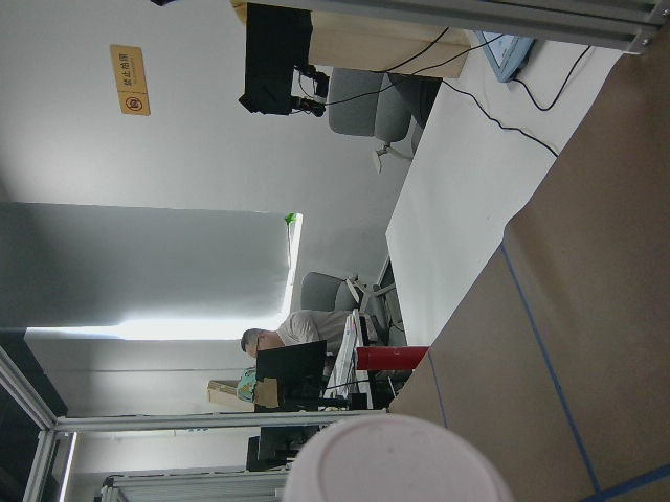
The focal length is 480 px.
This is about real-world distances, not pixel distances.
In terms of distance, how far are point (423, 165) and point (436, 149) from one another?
0.323ft

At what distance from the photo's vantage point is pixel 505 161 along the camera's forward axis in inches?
40.15

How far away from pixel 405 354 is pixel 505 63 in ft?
2.515

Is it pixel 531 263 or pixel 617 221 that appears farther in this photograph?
pixel 531 263

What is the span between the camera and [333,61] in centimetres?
119.4

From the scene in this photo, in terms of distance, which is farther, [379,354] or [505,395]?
[379,354]

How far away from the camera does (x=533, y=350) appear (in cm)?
73.1

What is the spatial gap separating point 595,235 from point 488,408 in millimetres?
394

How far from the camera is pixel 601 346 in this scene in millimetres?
591

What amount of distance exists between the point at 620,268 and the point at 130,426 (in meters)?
1.230

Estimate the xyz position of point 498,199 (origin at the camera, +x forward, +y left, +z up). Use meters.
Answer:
(1.040, -0.349, 0.108)

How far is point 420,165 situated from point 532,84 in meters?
0.604

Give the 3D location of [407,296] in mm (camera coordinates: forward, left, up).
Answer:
(1589, -235, -155)

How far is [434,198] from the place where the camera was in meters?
1.386

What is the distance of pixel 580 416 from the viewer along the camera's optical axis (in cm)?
62.4

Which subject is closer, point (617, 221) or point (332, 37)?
point (617, 221)

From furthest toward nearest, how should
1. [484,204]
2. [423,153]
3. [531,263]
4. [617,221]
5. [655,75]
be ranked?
[423,153], [484,204], [531,263], [617,221], [655,75]

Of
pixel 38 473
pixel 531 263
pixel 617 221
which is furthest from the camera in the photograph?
pixel 38 473

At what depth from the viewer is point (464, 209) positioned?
1.203 m

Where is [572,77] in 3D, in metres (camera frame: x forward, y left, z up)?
(0.815, -0.397, 0.290)

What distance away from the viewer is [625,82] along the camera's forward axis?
1.840 feet

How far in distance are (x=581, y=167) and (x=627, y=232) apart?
0.120m

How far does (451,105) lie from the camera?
1.298 m
